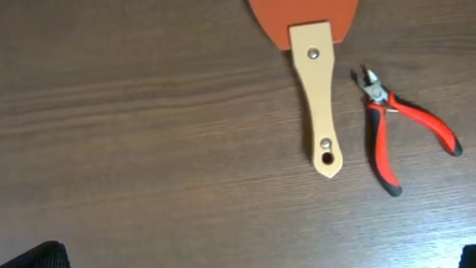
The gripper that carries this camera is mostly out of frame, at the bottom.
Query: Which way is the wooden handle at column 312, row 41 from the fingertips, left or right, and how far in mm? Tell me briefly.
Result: 42 millimeters right, more or less.
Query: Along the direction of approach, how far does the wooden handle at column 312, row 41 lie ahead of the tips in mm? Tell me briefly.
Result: The wooden handle at column 312, row 41 is 262 millimeters ahead.
